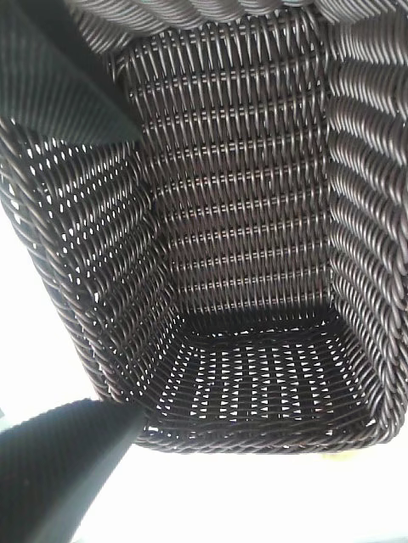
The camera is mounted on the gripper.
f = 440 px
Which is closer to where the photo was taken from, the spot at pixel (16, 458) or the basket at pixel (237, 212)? the spot at pixel (16, 458)
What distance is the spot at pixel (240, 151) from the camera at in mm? 285 millimetres
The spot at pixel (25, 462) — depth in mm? 84 millimetres
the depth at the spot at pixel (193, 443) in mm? 292 millimetres
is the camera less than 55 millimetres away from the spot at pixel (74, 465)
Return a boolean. false
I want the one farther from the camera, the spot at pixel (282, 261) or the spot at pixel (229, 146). the spot at pixel (282, 261)
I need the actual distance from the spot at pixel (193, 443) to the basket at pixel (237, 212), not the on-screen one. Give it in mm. 160 millimetres
